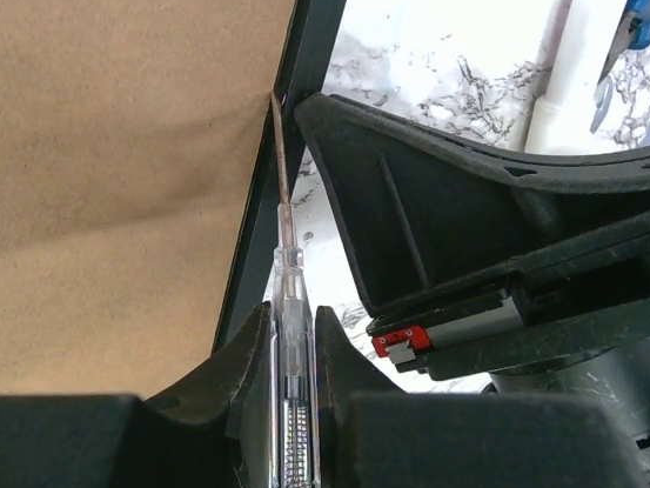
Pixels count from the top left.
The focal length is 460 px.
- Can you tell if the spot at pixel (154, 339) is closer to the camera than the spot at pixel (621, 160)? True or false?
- false
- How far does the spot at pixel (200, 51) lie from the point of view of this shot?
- That's 6.1 inches.
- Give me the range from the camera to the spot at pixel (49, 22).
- 4.7 inches or so.
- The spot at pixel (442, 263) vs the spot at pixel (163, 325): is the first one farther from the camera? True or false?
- false
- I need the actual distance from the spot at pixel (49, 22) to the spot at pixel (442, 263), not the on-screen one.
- Roughly 5.1 inches in a straight line.
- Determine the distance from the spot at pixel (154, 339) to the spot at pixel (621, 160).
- Around 7.5 inches.
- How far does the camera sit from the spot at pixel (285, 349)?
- About 5.1 inches.
